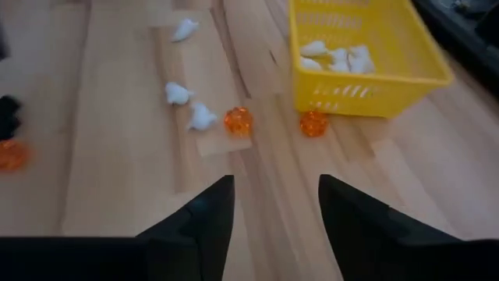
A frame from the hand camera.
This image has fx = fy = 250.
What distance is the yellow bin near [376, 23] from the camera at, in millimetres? ~268 mm.
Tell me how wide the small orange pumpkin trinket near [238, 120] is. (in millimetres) ~23 mm.
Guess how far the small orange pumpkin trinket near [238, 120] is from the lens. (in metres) ~0.206 m.
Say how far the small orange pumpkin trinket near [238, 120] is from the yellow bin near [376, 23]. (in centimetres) ~19.1 cm.
